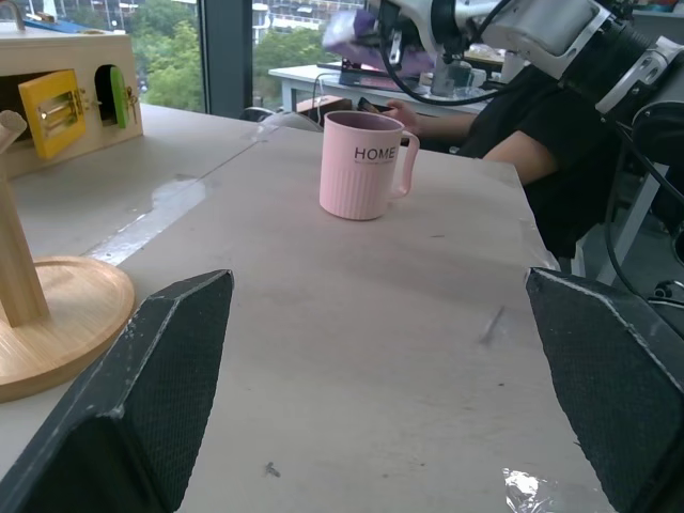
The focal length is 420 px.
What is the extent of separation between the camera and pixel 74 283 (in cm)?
27.7

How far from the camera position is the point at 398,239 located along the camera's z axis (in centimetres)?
40.0

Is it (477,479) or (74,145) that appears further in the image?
(74,145)

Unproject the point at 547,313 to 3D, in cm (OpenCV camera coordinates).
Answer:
(4.4, 1.2, 9.1)

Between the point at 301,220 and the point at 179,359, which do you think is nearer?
the point at 179,359

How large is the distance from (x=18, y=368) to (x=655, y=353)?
266mm

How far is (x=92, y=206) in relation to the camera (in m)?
0.396

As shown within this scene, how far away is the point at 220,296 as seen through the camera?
0.093 m

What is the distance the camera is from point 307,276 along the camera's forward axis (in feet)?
1.091

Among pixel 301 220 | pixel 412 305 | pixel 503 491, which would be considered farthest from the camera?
pixel 301 220

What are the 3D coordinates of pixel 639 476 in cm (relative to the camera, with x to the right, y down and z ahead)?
(4.4, 3.2, 6.2)

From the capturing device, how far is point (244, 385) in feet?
0.770

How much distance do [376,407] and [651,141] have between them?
0.273 metres

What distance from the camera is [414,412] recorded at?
231mm

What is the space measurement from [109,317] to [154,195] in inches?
8.24

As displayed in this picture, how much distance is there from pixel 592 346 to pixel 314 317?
22.8cm

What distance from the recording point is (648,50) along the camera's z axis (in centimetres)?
30.1

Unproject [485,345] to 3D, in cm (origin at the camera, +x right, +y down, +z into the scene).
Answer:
(9.7, 5.9, 28.4)

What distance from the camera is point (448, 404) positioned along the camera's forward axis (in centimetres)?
23.8

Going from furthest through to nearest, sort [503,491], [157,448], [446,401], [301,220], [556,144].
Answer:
[556,144]
[301,220]
[446,401]
[503,491]
[157,448]

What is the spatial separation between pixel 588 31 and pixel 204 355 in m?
0.355

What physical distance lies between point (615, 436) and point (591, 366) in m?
0.012
